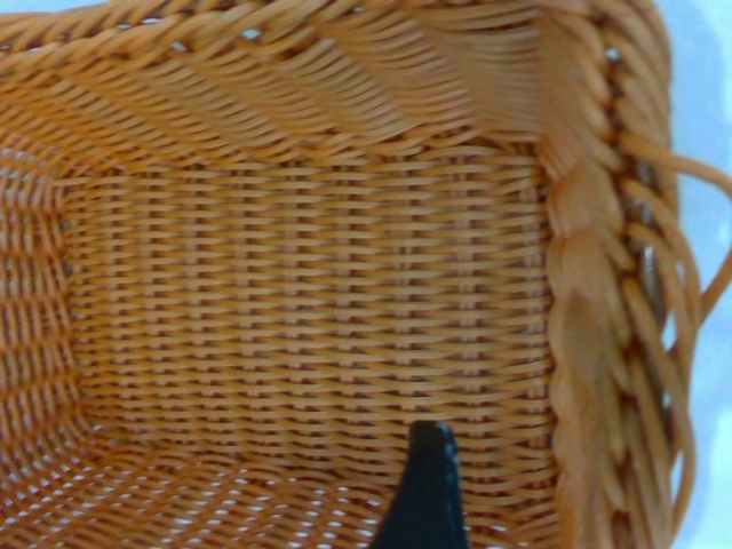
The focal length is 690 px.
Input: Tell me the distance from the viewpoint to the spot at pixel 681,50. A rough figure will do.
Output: 207mm
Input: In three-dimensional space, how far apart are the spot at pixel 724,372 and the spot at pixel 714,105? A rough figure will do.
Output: 79mm
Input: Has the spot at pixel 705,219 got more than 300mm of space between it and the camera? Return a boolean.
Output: False
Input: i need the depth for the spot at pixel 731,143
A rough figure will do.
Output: 203mm
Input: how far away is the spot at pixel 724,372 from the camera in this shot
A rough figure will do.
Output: 209mm
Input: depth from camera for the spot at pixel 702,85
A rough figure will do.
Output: 204mm
